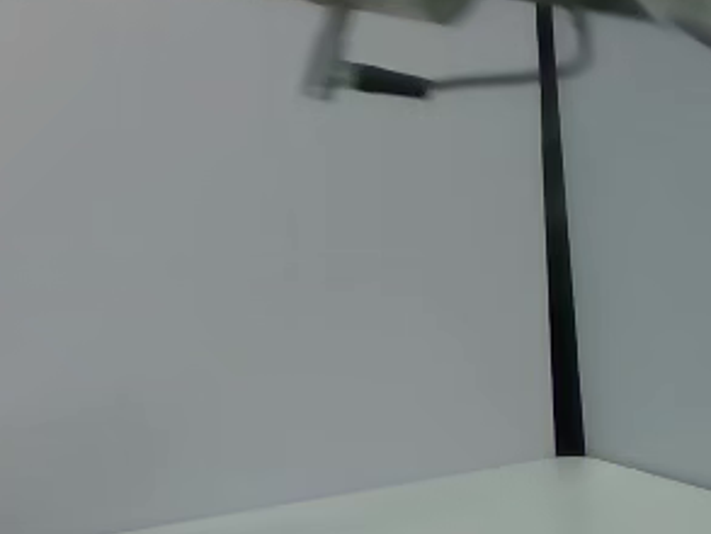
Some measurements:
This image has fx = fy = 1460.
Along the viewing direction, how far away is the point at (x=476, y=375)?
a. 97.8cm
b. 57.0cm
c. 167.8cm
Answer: a.
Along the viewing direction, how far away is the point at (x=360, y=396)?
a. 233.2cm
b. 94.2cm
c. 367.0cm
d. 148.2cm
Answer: b.
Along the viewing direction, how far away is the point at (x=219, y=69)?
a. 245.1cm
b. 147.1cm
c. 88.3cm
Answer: c.
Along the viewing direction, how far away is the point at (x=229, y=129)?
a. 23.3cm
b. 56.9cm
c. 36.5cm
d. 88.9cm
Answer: d.
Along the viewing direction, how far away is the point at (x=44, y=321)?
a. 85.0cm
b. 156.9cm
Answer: a.
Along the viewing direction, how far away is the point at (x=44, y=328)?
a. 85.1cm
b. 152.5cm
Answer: a.
